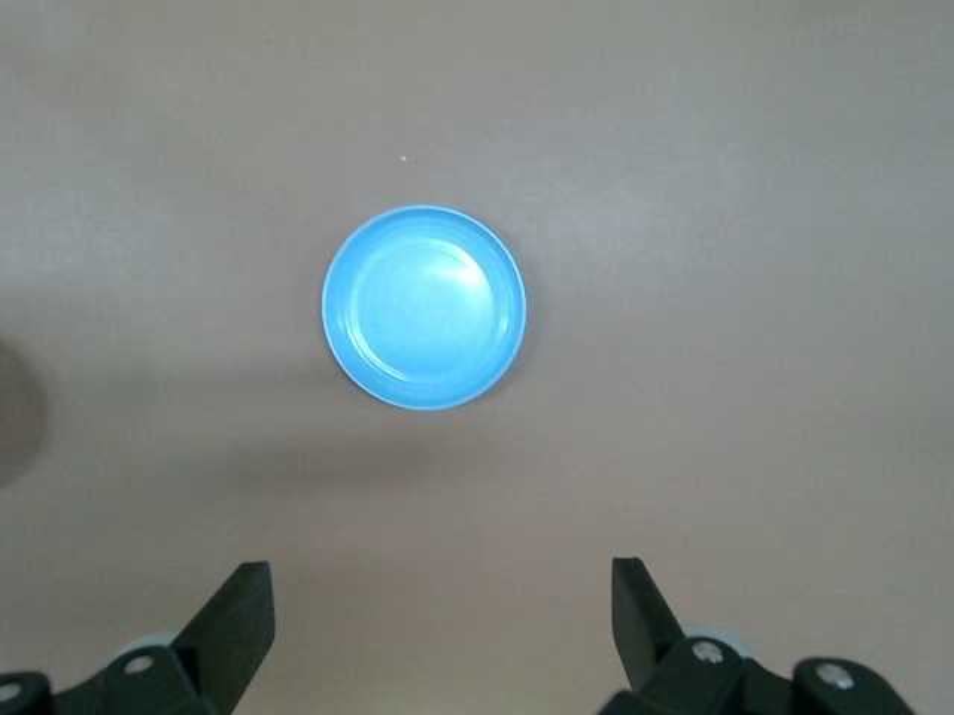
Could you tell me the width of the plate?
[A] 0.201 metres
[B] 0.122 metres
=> [A]
